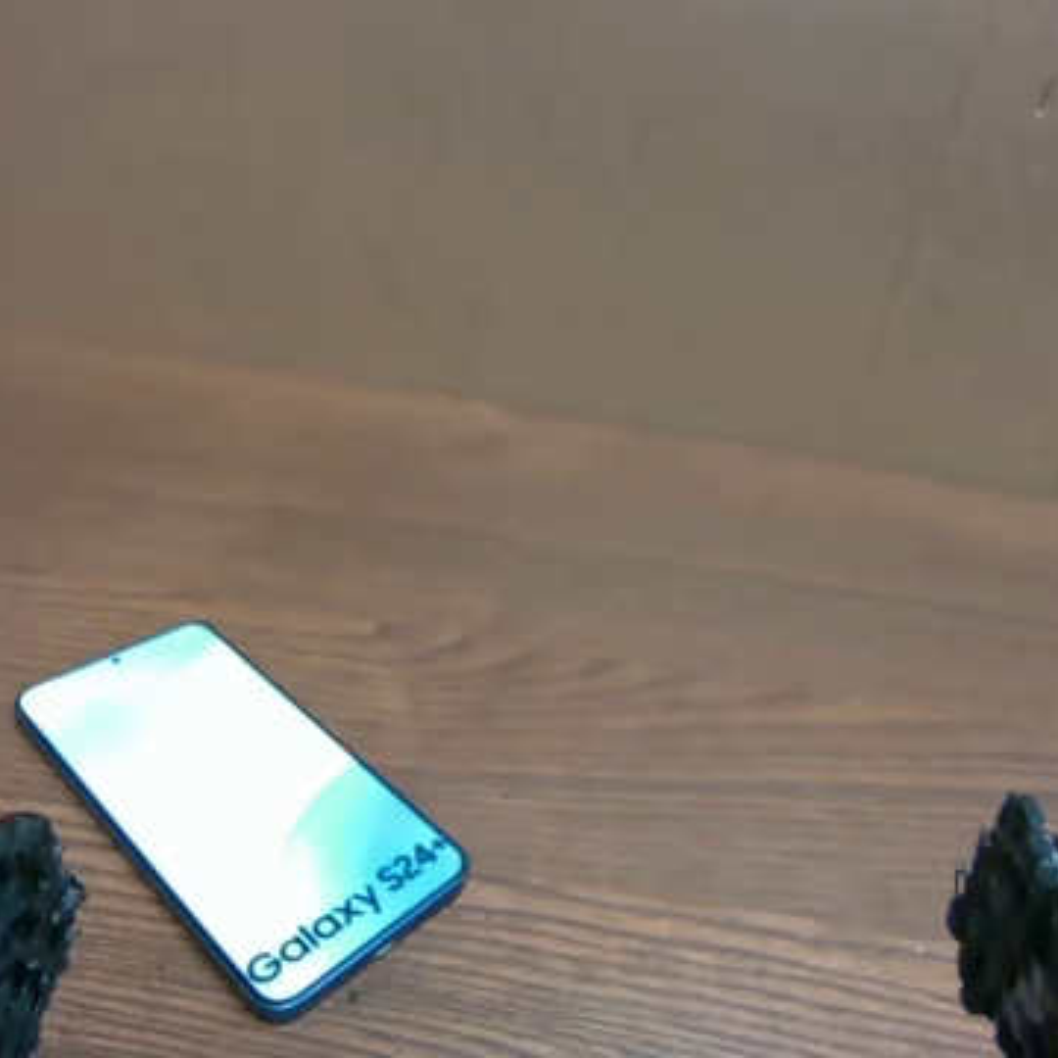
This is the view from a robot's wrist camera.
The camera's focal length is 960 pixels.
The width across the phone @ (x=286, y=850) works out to 7 cm.
